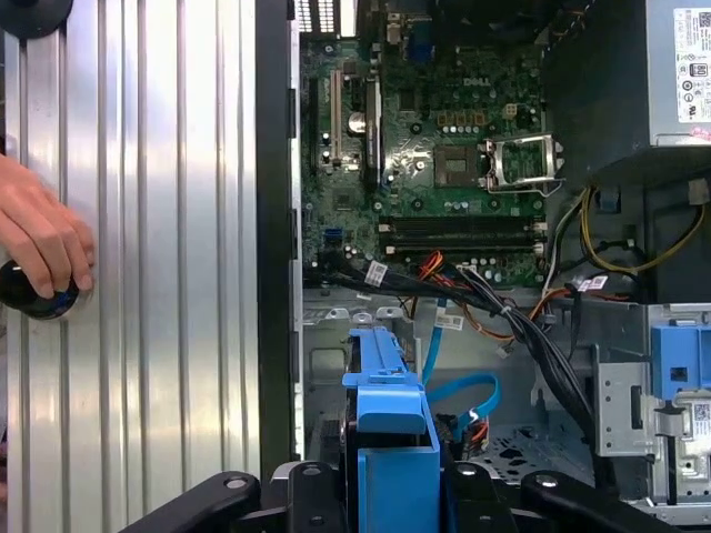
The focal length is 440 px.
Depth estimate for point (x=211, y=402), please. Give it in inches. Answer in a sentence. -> The range from the camera to point (x=211, y=402) is 17.4 inches.
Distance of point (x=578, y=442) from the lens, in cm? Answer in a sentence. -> Point (x=578, y=442) lies at roughly 37.9 centimeters from the camera.
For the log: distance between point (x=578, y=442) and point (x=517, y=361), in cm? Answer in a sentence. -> A straight line from point (x=578, y=442) to point (x=517, y=361) would be 9.2 centimeters long.
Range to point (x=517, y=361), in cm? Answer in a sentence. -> From the viewpoint of this photo, point (x=517, y=361) is 44.4 centimeters away.
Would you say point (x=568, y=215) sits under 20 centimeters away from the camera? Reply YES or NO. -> NO
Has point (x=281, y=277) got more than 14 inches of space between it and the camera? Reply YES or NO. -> NO
